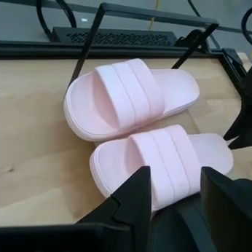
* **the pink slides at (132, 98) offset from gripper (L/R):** 1.6 inches left.
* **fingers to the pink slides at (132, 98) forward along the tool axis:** 8.2 inches.
